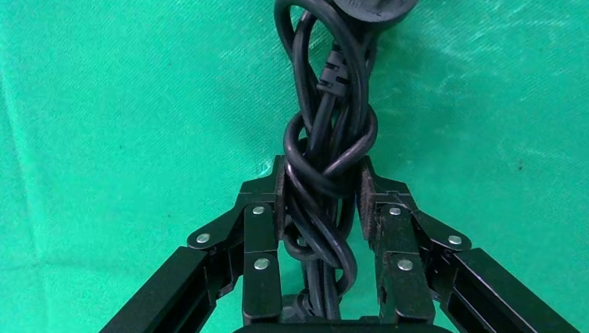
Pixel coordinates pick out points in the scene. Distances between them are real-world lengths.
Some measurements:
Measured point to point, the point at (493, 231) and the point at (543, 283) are 43mm apart.
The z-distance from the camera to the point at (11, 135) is 206mm.
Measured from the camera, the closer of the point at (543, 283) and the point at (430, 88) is the point at (430, 88).
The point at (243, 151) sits 184mm from the camera.
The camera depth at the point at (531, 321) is 78mm.
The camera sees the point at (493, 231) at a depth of 176mm.
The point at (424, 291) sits 86mm from the camera.
